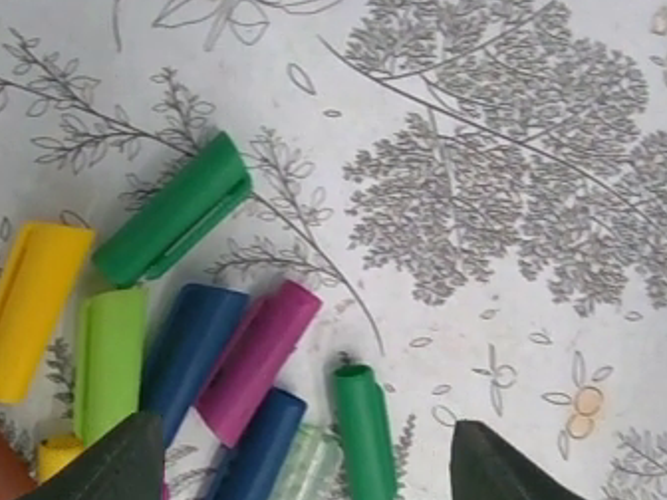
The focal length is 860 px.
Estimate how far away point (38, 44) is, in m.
0.180
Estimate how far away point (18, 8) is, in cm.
17.7
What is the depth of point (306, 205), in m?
0.209
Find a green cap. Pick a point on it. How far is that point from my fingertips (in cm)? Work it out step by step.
Where the fingertips would meet: at (313, 436), depth ≈ 14.9 cm
Green cap: at (207, 189), depth ≈ 19.0 cm
Forward = object depth - fingertip depth = 19.0 - 14.9 = 4.1 cm
Right of the fingertips ≈ -2.4 cm
Down from the fingertips ≈ -5.0 cm
Distance = √(forward² + right² + down²) = √(4.1² + (-2.4)² + (-5.0)²) = 6.9 cm
